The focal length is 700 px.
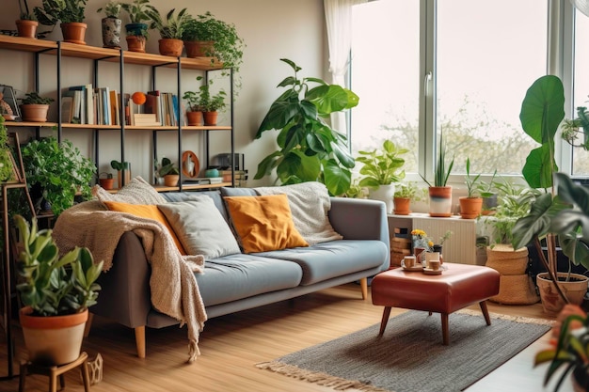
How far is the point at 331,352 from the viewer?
3.75m

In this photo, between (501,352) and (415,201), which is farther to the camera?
(415,201)

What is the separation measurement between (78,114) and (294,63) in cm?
222

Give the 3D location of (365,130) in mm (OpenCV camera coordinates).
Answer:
(656, -608, 6500)

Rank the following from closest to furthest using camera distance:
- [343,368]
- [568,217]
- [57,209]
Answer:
[568,217] → [343,368] → [57,209]

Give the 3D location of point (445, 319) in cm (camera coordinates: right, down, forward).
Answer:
(82, 67, 383)

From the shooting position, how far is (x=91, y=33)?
4.81 meters

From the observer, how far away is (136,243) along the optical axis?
11.6 ft

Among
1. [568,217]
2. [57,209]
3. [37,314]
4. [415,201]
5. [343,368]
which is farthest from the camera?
[415,201]

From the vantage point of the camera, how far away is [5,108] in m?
4.16

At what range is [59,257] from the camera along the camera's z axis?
378cm

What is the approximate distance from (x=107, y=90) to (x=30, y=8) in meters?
0.69

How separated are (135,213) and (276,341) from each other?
1.07 metres

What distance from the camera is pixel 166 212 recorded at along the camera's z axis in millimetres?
4223

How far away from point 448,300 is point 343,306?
120 centimetres

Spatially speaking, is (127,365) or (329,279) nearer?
(127,365)

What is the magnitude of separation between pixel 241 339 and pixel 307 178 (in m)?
2.02

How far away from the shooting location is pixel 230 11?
573 centimetres

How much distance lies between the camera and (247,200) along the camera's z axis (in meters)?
4.82

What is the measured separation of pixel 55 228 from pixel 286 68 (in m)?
3.01

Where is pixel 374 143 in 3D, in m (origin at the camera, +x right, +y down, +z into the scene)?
(0.73, -0.48, 6.43)

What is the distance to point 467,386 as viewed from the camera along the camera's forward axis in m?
3.21

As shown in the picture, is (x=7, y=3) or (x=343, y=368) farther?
(x=7, y=3)
